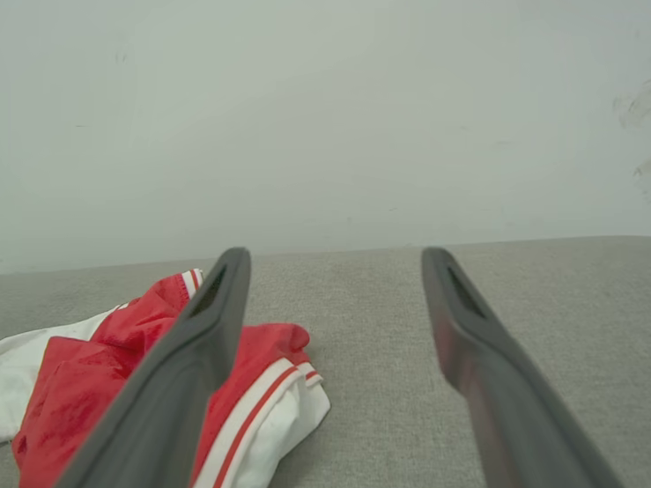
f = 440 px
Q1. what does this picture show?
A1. a crumpled red and white piece of clothing lies on a grey surface in front of a plain pale wall, with two dark gripper fingers reaching into view.

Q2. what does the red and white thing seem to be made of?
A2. it looks like soft fabric.

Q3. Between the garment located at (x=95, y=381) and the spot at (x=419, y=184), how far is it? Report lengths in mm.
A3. 520 mm

